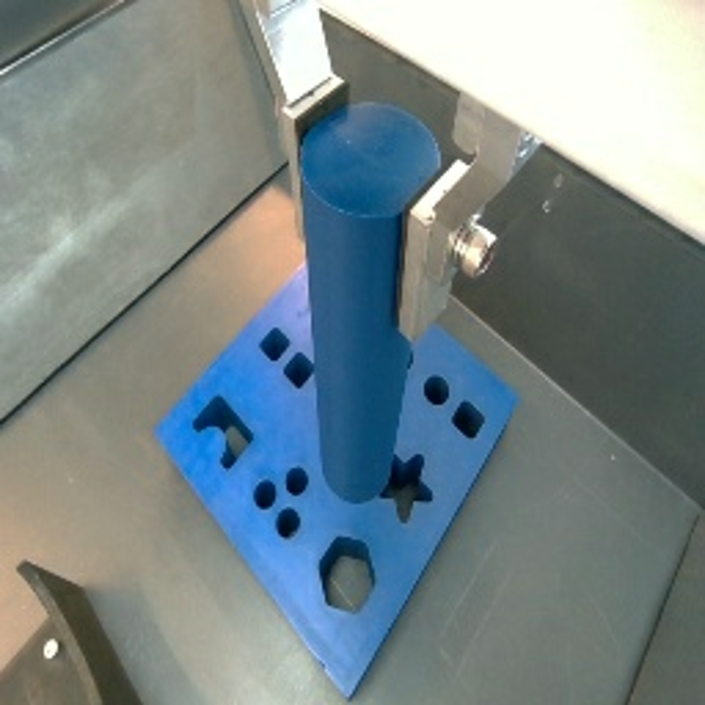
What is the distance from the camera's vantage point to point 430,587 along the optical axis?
0.36 metres

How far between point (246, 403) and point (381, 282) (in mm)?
281

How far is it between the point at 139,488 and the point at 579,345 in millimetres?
431

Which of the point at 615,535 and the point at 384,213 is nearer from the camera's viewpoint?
the point at 384,213

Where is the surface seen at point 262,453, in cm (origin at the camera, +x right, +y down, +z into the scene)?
(-7.0, 6.5, 36.7)

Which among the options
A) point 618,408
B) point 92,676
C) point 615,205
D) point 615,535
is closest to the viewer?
point 92,676

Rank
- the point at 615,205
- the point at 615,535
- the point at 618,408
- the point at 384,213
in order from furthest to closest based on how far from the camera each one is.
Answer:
the point at 618,408, the point at 615,535, the point at 615,205, the point at 384,213

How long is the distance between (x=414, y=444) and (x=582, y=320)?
17.8 cm

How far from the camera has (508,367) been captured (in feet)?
1.47

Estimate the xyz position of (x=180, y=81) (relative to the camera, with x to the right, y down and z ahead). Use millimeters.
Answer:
(-194, -240, 504)

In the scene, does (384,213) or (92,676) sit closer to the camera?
(384,213)

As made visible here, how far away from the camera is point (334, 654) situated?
0.30 m

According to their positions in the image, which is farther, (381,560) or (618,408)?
(618,408)

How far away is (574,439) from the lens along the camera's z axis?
1.361 feet

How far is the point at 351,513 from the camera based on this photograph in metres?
0.34

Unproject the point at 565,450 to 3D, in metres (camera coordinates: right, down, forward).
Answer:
(0.213, 0.071, 0.410)

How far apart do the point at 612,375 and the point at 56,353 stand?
564 millimetres

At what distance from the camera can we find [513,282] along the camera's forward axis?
1.390ft

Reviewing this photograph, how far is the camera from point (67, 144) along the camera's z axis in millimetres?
442

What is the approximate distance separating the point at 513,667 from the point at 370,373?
0.942 ft

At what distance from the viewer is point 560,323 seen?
0.41 metres

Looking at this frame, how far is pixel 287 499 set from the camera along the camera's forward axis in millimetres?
349

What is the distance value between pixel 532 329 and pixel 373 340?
1.116 ft
